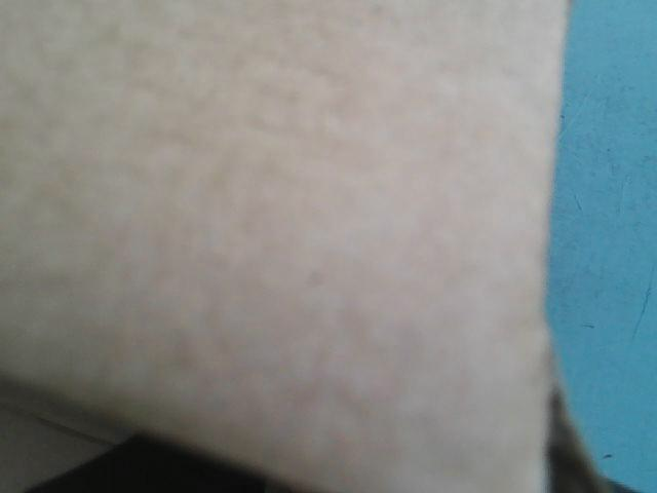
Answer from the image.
**Depth check: which is nearer the camera, the spot at pixel column 565, row 122 or the spot at pixel column 636, row 432?**
The spot at pixel column 636, row 432, I think.

**Distance of the spot at pixel column 583, row 236 from the lens?**
The camera is 0.260 meters from the spot at pixel column 583, row 236.

**Could you estimate how far the spot at pixel column 555, row 265 is from the camera?**
About 0.252 meters.

**camera to the spot at pixel column 642, row 380 distance pls**
Looks like 0.232 meters.

